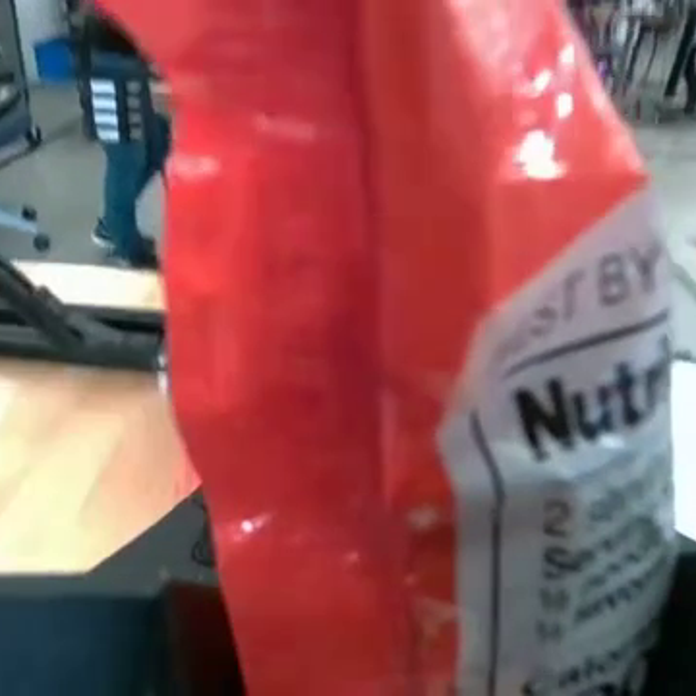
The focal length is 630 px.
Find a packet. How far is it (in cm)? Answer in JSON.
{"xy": [418, 277], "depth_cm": 5.3}
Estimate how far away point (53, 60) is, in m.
3.723
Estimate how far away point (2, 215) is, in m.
2.809
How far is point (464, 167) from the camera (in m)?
0.050
